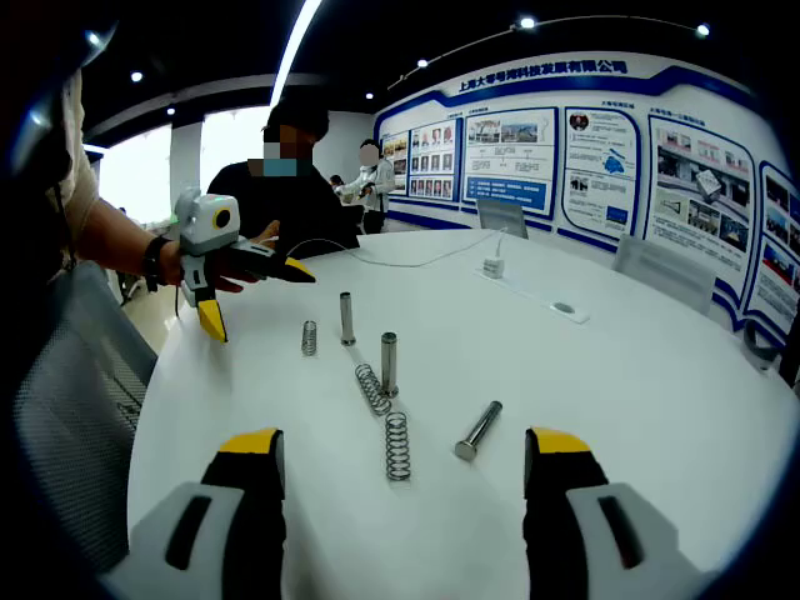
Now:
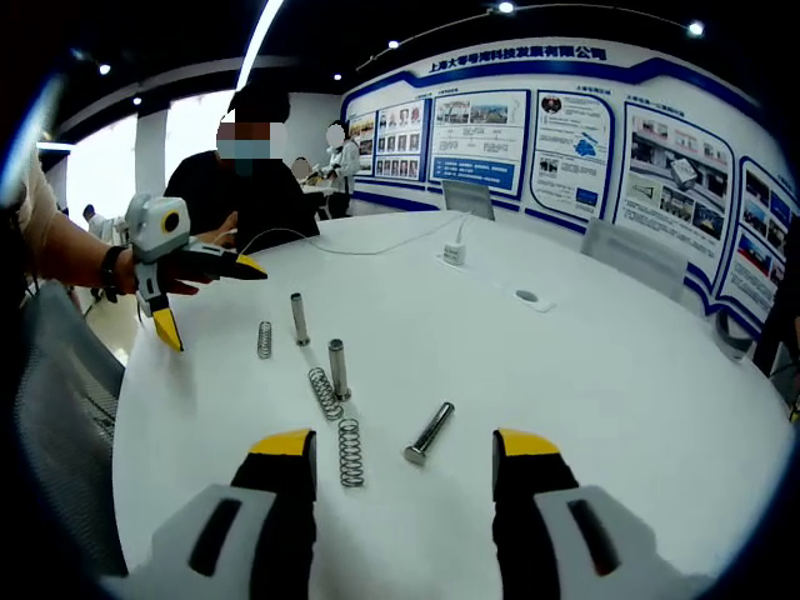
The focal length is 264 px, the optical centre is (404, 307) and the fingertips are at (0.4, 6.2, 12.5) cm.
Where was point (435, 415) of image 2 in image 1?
[485, 413]
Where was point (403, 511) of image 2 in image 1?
[449, 506]
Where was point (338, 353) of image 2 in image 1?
[391, 346]
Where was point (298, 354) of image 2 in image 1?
[343, 353]
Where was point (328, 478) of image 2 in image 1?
[371, 470]
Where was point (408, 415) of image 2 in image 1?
[455, 412]
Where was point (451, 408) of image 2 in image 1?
[499, 406]
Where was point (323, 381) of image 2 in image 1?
[370, 377]
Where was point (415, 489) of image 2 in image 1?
[461, 483]
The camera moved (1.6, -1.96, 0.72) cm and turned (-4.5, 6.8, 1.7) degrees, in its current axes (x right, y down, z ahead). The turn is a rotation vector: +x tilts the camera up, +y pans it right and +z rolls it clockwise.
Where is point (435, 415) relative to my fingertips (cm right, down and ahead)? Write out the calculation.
In image 1: (485, 413)
Lens distortion: small
Without the rotation = (485, 413) rotated by (4.5, -6.8, -1.7) degrees = (453, 385)
Shift in y = 385 - 415 = -30 px
Pixels from centre = 385 - 307 = 78 px
Depth = (focal length * move down - pixels from centre * move ahead) / shift = (264 * (-1.96) - 78 * 0.72) / (-30) = (-517.44 - 56.16) / (-30) = -573.6 / (-30) = 19.1 cm
Right of the camera ~ 2.4 cm
Down from the camera ~ 8.3 cm
From the fingertips = (right, down, depth) - fingertips = (2.4, 8.3, 19.1) - (0.4, 6.2, 12.5) = (2.0, 2.1, 6.6) cm
Between the fingers? no
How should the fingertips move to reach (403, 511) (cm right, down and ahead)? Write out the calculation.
In image 1: (449, 506)
Lens distortion: too large to triangulate
Depth by eye ~ 13.1 cm
Right of the camera ~ -0.1 cm
Down from the camera ~ 13.0 cm
From the fingertips = (right, down, depth) - fingertips = (-0.1, 13.0, 13.1) - (0.4, 6.2, 12.5) = (-0.5, 6.8, 0.6) cm
Between the fingers? no
